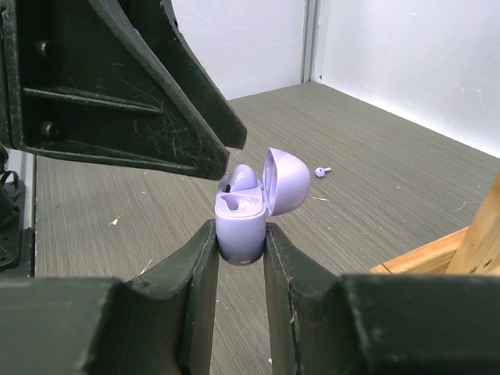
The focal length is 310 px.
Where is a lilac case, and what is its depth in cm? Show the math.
Position in the image: (244, 208)
Endpoints: (219, 246), (291, 154)
Apparent size = √((291 − 219)² + (246 − 154)²) = 117 px
Real size ≈ 4.6 cm
Distance = focal length × real size ÷ apparent size = 310 × 4.6 ÷ 117 = 12.2 cm
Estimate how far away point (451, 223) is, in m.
0.395
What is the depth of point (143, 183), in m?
0.493
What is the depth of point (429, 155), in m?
0.526
